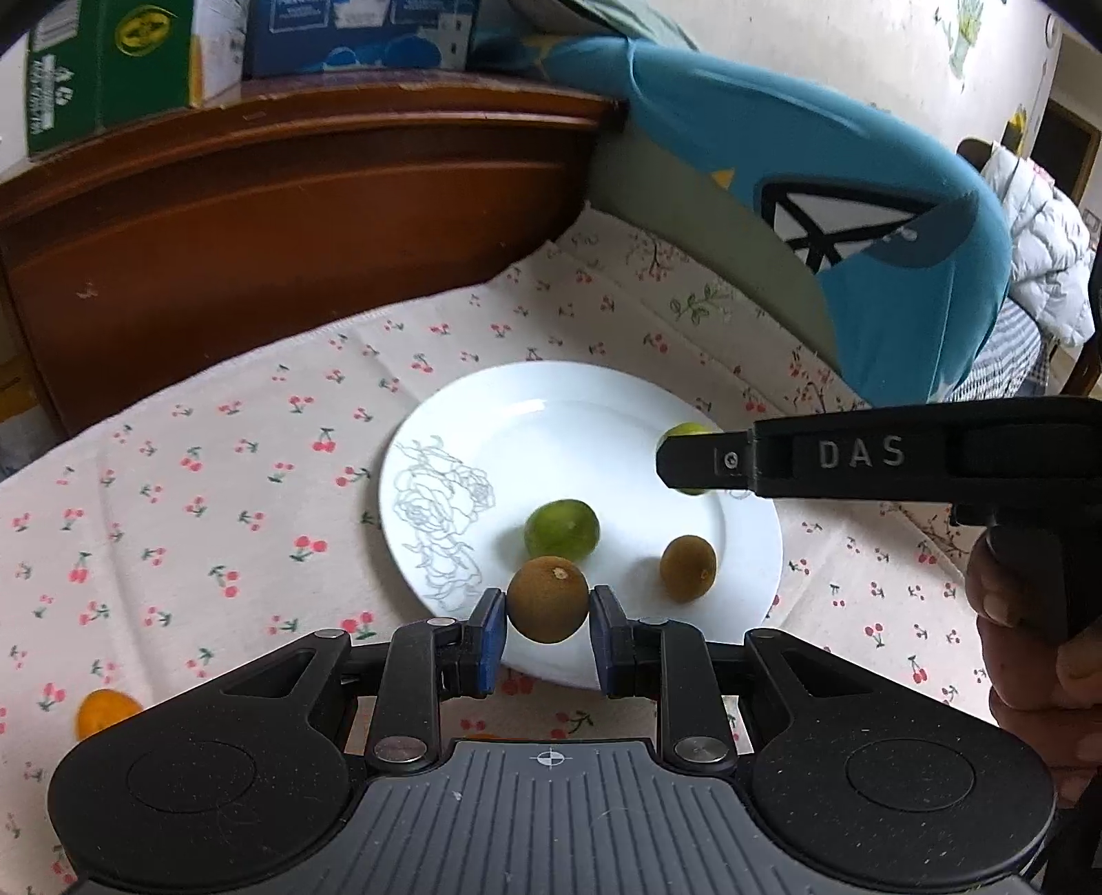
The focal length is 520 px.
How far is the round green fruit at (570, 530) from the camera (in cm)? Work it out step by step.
Physical size ≈ 3.3 cm
Edge pixels: (524, 530), (600, 530)
Apparent size = 600 - 524 = 76 px
Distance from the camera = focal length * physical size / apparent size = 520 * 3.3 / 76 = 22.6 cm
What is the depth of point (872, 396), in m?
0.253
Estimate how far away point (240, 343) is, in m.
0.317
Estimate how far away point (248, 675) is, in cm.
7.4
